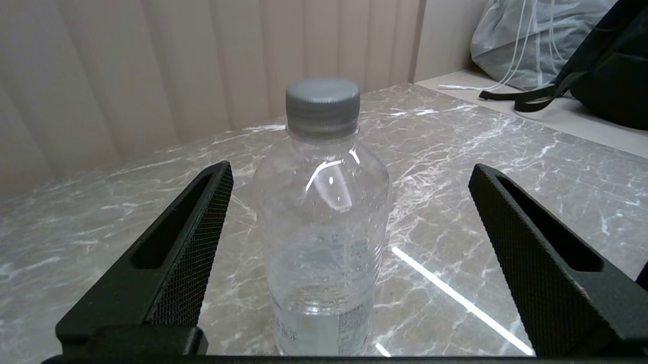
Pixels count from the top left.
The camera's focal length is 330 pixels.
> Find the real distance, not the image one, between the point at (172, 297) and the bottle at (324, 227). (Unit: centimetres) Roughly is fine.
roughly 7 centimetres
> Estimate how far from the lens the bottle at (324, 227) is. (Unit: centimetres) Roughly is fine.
The bottle at (324, 227) sits about 14 centimetres away.
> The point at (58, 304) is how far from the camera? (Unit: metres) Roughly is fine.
Roughly 0.25 metres.
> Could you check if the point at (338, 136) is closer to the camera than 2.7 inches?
no
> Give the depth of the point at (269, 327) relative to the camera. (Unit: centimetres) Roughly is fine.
Looks like 23 centimetres.
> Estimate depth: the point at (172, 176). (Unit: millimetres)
Around 399 millimetres.
